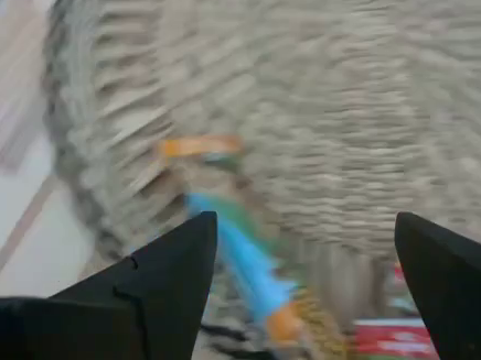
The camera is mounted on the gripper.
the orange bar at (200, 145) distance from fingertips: 10.1 cm
